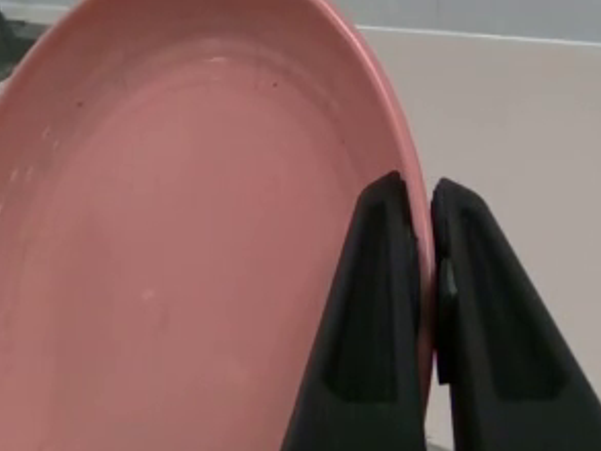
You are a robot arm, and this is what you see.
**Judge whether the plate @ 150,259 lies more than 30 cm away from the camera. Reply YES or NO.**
NO

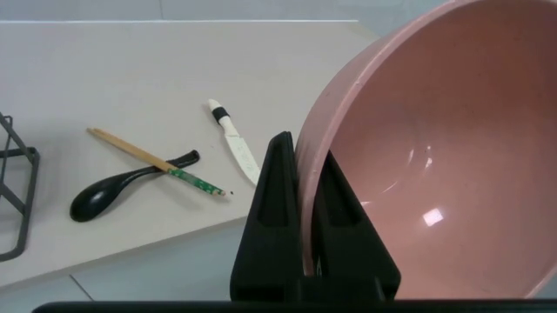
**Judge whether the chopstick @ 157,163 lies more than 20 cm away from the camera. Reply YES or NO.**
YES

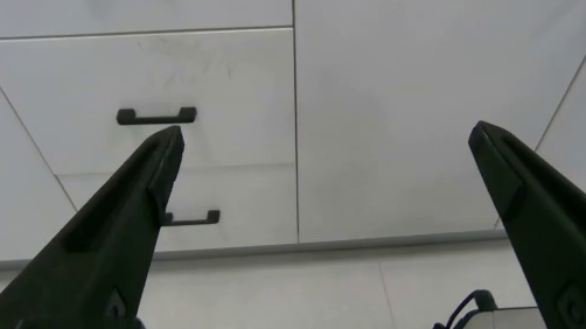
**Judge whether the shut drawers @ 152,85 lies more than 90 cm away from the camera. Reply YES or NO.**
NO

